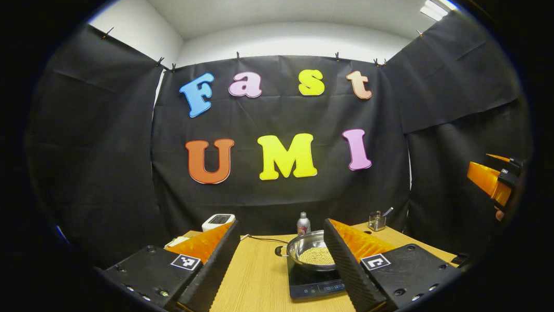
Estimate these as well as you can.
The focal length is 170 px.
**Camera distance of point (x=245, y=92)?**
104.3 centimeters.

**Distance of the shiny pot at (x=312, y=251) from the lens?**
44.5 centimeters.

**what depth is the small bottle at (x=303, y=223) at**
64.6 centimeters.

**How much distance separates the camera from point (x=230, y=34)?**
145.7 centimeters.

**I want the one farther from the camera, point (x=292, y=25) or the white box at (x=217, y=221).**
Point (x=292, y=25).

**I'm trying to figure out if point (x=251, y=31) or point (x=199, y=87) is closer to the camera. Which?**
Point (x=199, y=87).

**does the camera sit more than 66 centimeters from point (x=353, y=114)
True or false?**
True.

